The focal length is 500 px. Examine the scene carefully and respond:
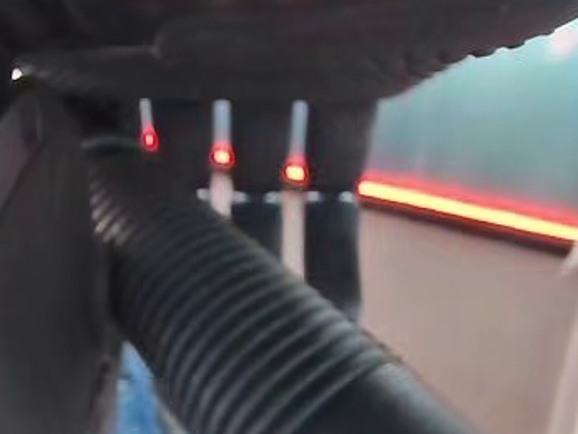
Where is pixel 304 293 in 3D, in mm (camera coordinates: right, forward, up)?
(2, 72, -11)

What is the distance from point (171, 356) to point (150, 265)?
14 millimetres

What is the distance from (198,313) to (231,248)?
0.01 m

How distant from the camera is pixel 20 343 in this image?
0.200 ft

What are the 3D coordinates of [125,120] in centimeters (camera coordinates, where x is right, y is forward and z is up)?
(-2.9, 8.8, 1.7)

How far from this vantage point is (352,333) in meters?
0.07

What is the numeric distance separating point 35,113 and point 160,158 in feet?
0.12

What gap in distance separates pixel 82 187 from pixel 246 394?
36 millimetres

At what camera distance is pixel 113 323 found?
0.07 m

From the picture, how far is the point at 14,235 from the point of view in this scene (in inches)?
2.24

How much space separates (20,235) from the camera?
2.27 inches

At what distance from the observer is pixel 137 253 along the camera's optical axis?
0.241 ft

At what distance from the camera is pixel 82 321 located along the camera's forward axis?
0.07 m

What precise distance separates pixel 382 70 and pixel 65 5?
0.133 ft

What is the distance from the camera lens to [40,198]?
6.0 centimetres

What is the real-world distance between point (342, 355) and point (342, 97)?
1.58 inches

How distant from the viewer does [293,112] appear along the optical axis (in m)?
0.10

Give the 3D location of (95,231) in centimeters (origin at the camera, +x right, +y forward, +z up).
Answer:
(-2.9, 7.2, -0.2)
